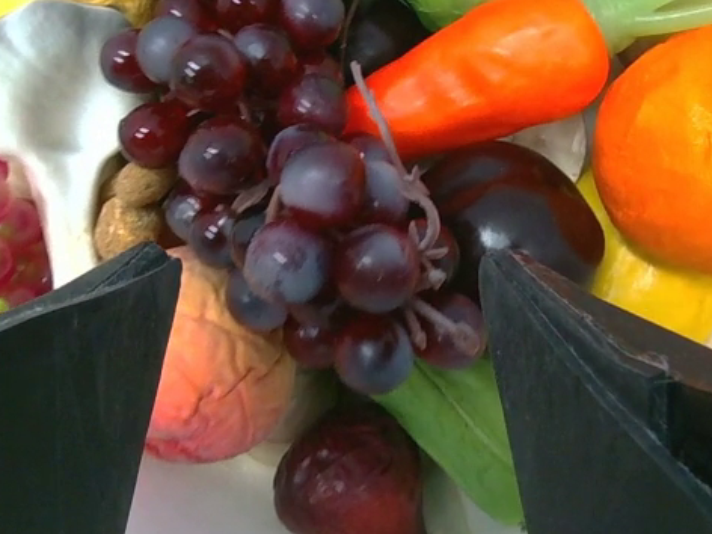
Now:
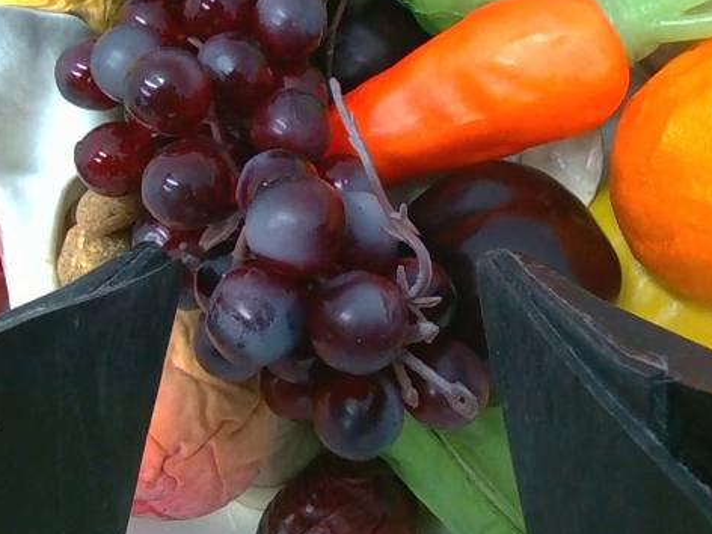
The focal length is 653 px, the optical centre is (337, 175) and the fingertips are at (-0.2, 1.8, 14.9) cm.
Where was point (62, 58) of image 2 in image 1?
[106, 45]
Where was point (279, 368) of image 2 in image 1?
[304, 315]
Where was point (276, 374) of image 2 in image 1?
[301, 323]
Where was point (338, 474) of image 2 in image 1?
[350, 422]
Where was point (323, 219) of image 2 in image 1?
[348, 175]
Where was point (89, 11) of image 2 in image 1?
[126, 5]
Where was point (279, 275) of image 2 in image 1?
[309, 225]
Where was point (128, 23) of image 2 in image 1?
[166, 15]
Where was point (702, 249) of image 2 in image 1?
[670, 212]
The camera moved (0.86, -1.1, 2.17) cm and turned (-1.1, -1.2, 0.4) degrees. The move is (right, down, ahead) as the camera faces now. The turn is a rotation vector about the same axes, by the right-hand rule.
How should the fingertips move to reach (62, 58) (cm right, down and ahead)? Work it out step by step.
Same point in image 1: (106, 45)
Lens distortion: small
Corrected for the turn = (106, 45) rotated by (1.1, 1.2, -0.4) degrees = (119, 34)
Shift in x = 119 - 62 = 57 px
Pixels from centre = 119 - 337 = -218 px
Depth = (focal length × move right - pixels from centre × move ahead) / shift = (653 × 0.86 - (-218) × 2.17) / 57 = (561.58 - (-473.06)) / 57 = 1034.64 / 57 = 18.2 cm
Right of the camera = (x - centre x) × depth / focal length = (62 - 337) × 18.2 / 653 = -7.7 cm
Down from the camera = (y - centre y) × depth / focal length = (58 - 175) × 18.2 / 653 = -3.3 cm
From the fingertips = (right, down, depth) - fingertips = (-7.7, -3.3, 18.2) - (-0.2, 1.8, 14.9) = (-7.5, -5.1, 3.3) cm
Between the fingers? no
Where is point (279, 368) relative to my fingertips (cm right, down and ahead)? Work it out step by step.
Same point in image 1: (304, 315)
Lens distortion: small
Corrected for the turn = (304, 315) rotated by (1.1, 1.2, -0.4) degrees = (319, 302)
Shift in y = 302 - 368 = -66 px
Pixels from centre = 302 - 175 = 127 px
Depth = (focal length × move down - pixels from centre × move ahead) / shift = (653 × (-1.1) - 127 × 2.17) / (-66) = (-718.3 - 275.59) / (-66) = -993.89 / (-66) = 15.1 cm
Right of the camera = (x - centre x) × depth / focal length = (279 - 337) × 15.1 / 653 = -1.3 cm
Down from the camera = (y - centre y) × depth / focal length = (368 - 175) × 15.1 / 653 = 4.5 cm
From the fingertips = (right, down, depth) - fingertips = (-1.3, 4.5, 15.1) - (-0.2, 1.8, 14.9) = (-1.1, 2.7, 0.2) cm
Between the fingers? no
